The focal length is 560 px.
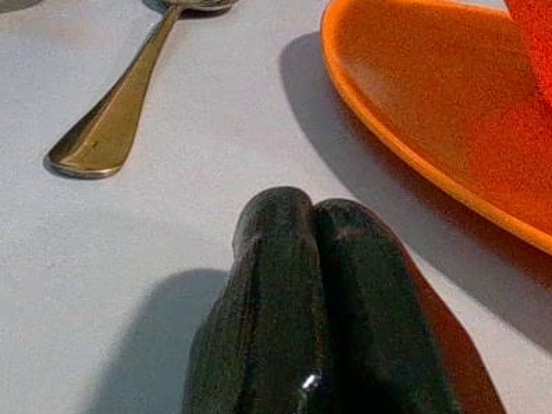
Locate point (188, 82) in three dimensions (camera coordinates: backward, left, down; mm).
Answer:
(-183, 29, -41)

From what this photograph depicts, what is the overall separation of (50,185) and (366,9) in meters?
0.151

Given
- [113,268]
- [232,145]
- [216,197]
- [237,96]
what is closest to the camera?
[113,268]

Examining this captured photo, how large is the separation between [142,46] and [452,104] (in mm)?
109

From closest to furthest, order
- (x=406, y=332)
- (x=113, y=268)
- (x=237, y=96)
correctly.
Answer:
(x=406, y=332) → (x=113, y=268) → (x=237, y=96)

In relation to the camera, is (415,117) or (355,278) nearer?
(355,278)

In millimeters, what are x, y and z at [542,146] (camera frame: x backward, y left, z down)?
(-170, -81, -18)

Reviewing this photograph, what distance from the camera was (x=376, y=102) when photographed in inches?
6.82

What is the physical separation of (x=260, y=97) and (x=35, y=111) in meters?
0.068

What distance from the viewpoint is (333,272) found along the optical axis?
7.8 cm

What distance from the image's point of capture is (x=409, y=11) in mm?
237

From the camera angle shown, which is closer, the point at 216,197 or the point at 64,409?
the point at 64,409

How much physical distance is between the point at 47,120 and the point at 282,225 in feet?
0.315

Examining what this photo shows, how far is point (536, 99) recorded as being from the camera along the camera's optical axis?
19.8 centimetres

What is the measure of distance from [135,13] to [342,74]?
0.106 meters

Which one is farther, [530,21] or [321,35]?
[321,35]

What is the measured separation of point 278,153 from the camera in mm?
154

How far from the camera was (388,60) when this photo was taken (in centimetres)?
19.8

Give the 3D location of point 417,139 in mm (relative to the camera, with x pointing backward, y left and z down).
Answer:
(-160, -40, -19)

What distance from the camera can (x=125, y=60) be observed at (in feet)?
0.624

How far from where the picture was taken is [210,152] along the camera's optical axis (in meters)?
0.150

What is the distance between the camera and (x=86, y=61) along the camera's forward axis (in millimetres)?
185

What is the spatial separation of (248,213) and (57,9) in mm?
171
